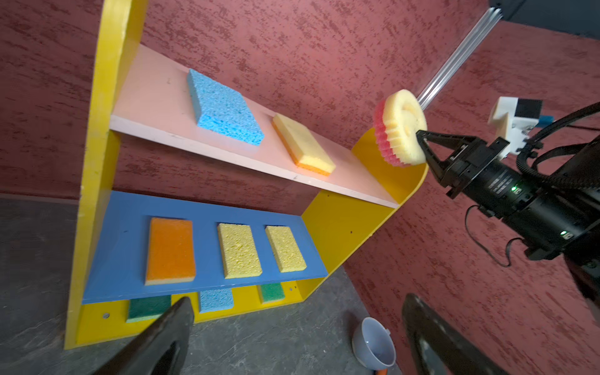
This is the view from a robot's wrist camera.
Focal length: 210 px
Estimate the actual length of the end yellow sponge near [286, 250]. 0.121 m.
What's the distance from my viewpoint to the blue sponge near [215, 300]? 0.488 m.
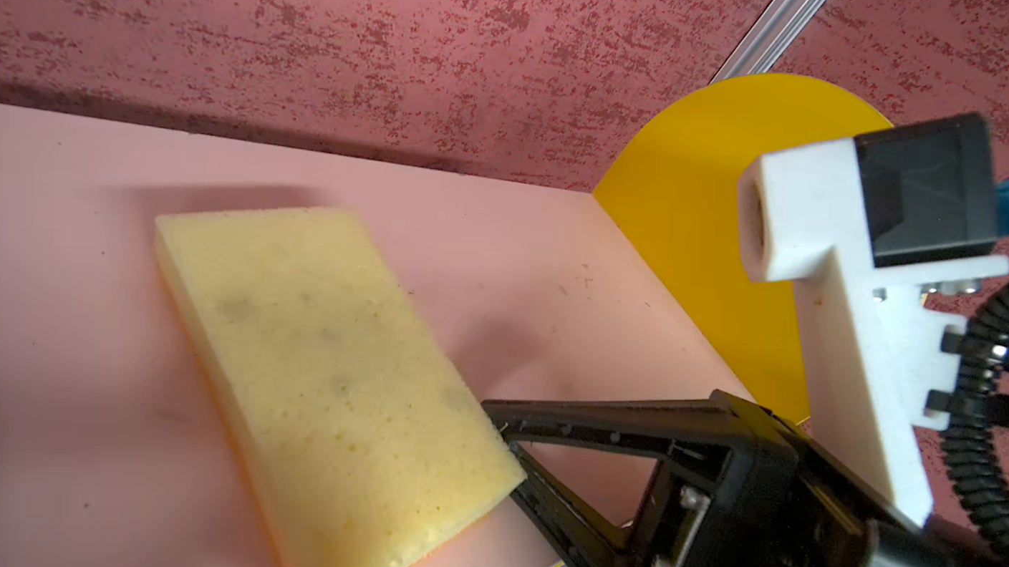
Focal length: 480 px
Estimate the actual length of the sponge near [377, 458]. 0.116 m.
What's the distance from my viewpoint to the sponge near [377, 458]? 0.131 m.
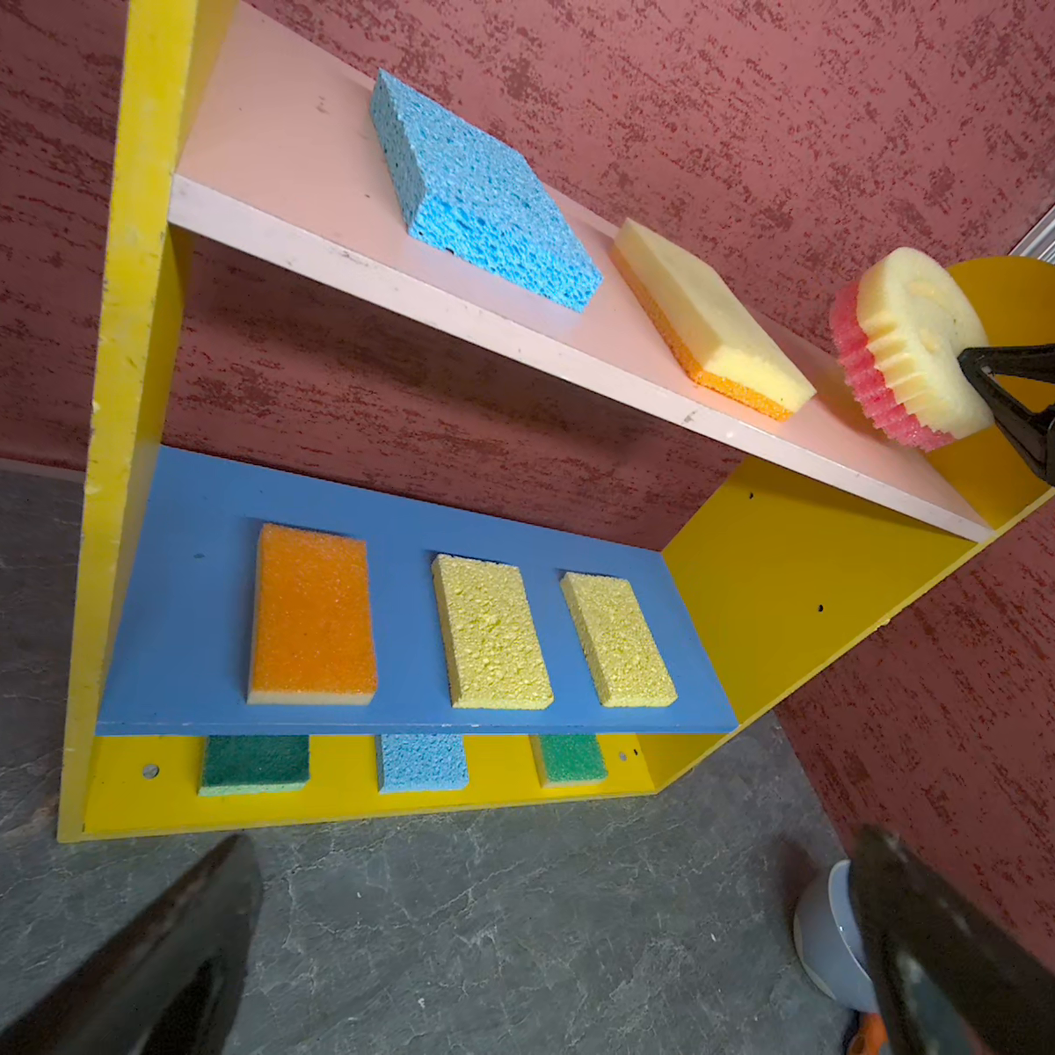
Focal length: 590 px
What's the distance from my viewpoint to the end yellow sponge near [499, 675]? 0.427 m.
